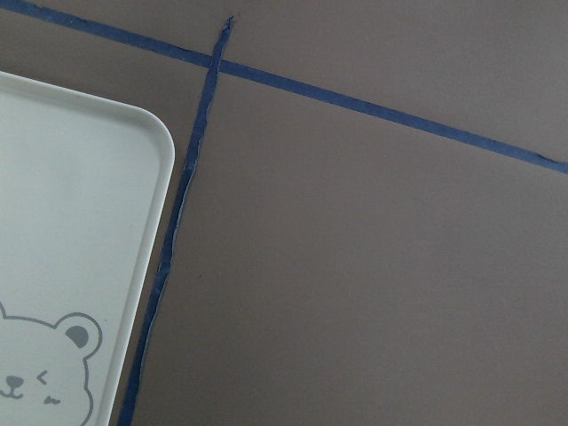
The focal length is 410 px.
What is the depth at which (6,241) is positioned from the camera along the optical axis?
29.5 centimetres

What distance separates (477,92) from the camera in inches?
13.99

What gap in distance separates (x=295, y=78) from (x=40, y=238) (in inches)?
8.95

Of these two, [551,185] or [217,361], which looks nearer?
[217,361]

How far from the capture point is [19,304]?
0.295m

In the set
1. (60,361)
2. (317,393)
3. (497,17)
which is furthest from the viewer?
(497,17)

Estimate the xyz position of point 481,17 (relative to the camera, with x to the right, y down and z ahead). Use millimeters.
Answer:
(171, -172, 357)

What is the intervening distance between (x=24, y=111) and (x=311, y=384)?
299mm

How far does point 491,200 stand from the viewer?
1.169ft

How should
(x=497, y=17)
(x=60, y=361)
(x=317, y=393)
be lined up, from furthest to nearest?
(x=497, y=17)
(x=317, y=393)
(x=60, y=361)

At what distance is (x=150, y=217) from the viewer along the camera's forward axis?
310 mm

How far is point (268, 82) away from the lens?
1.076 ft

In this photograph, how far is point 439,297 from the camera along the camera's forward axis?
348 mm

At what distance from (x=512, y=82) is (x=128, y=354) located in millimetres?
389

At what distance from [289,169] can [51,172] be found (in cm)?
17.7

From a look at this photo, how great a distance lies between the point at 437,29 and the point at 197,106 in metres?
0.213

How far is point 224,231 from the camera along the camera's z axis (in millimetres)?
321

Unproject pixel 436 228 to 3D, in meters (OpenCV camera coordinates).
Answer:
(0.128, 0.011, 0.348)

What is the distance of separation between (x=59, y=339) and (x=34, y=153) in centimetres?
13.7

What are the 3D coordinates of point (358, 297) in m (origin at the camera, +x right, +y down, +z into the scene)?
(0.060, 0.067, 0.337)

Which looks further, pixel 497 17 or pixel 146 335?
pixel 497 17

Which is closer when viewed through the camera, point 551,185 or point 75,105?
point 75,105

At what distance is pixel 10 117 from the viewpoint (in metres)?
0.297
